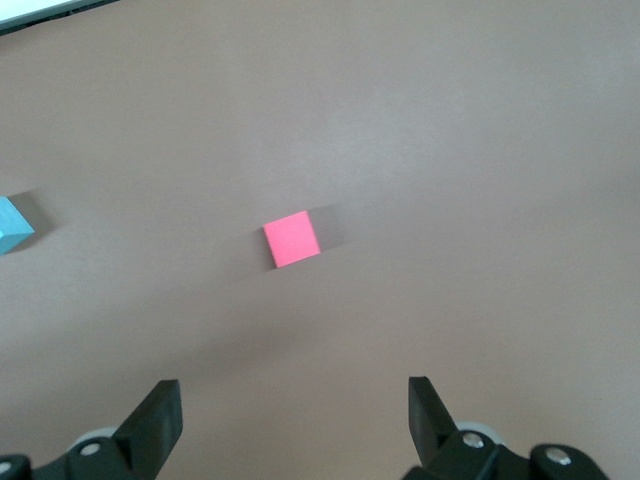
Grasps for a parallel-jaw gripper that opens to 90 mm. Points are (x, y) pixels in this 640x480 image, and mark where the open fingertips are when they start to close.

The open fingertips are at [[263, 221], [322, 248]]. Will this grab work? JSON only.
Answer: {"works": true}

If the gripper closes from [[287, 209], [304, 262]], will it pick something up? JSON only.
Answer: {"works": true}

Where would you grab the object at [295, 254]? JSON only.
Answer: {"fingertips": [[264, 247], [320, 227]]}

